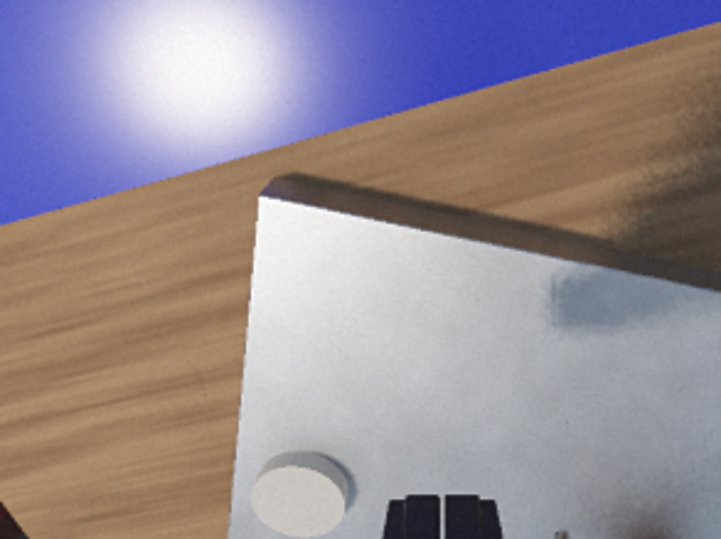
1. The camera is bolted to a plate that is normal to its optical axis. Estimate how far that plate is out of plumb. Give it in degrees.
65°
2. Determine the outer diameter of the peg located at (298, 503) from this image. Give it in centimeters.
3.5 centimeters
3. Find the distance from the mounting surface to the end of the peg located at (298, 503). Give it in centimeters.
0.8 centimeters
